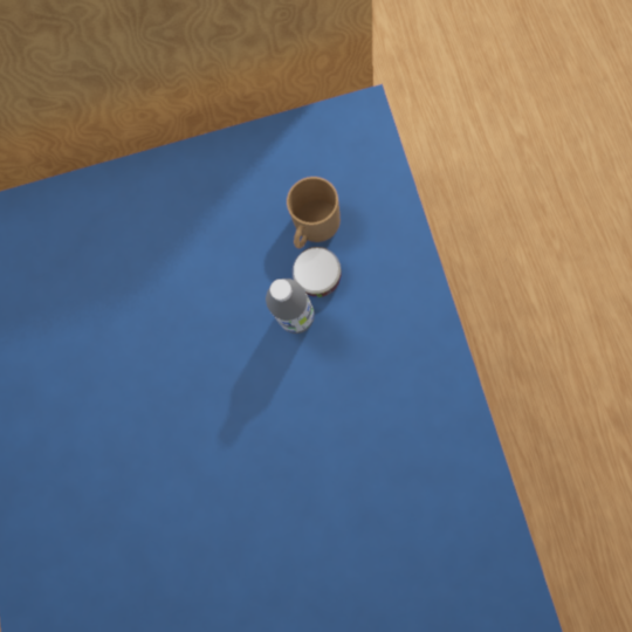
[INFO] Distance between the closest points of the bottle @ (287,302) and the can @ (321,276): 9 mm
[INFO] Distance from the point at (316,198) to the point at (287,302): 272 mm
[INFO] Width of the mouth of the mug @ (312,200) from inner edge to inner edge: 81 mm
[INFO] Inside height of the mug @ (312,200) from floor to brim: 84 mm
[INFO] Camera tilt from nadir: 15°
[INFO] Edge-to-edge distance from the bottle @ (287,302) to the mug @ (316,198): 80 mm
